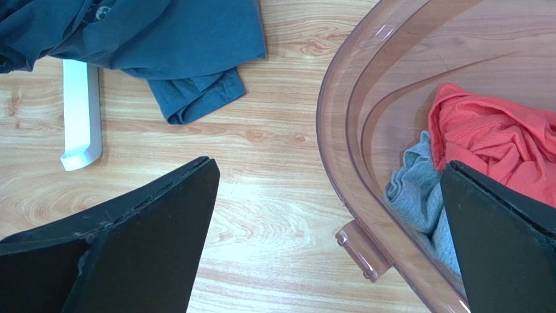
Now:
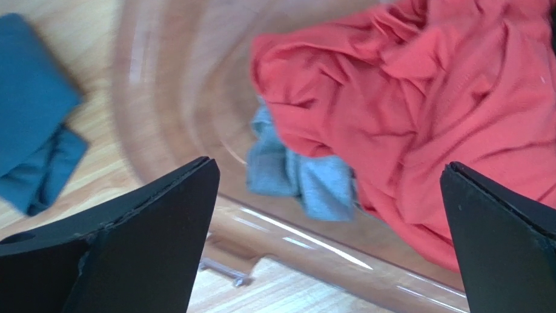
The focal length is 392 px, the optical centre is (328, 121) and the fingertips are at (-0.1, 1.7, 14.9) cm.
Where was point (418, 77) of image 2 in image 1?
out of view
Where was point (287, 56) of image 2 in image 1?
[482, 113]
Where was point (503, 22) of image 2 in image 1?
out of view
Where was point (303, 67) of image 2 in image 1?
[497, 128]
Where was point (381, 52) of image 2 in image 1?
out of view
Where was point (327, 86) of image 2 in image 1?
[513, 155]
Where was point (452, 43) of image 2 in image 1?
out of view
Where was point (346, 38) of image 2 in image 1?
[543, 125]
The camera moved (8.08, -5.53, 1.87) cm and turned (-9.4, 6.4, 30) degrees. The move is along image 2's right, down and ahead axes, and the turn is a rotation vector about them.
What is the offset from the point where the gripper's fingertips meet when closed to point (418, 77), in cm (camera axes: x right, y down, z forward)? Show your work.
Same point in image 1: out of view, so can't triangulate
Depth by eye ≈ 24.8 cm
Right of the camera = (x − centre x) × depth / focal length = (418 − 328) × 24.8 / 392 = 5.7 cm
Down from the camera = (y − centre y) × depth / focal length = (77 − 121) × 24.8 / 392 = -2.8 cm
From the fingertips = (right, down, depth) − fingertips = (5.7, -2.8, 24.8) − (-0.1, 1.7, 14.9) = (5.8, -4.5, 9.9) cm
Is that point where the fingertips would close? no
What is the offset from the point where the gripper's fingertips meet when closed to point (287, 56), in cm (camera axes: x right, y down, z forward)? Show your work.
Same point in image 1: (482, 113)
Lens distortion: small
Corrected for the turn = (482, 113) rotated by (9.4, -6.4, -30) degrees = (399, -13)
Disparity in x = 399 − 287 = 112 px
Pixels from centre = 399 − 328 = 71 px
Depth = (focal length × move right − pixels from centre × move ahead) / disparity = (392 × 8.08 − 71 × 1.87) / 112 = (3167.36 − 132.77) / 112 = 3034.59 / 112 = 27.1 cm
Right of the camera = (x − centre x) × depth / focal length = (287 − 328) × 27.1 / 392 = -2.8 cm
Down from the camera = (y − centre y) × depth / focal length = (56 − 121) × 27.1 / 392 = -4.5 cm
From the fingertips = (right, down, depth) − fingertips = (-2.8, -4.5, 27.1) − (-0.1, 1.7, 14.9) = (-2.7, -6.2, 12.2) cm
Is that point where the fingertips would close? no
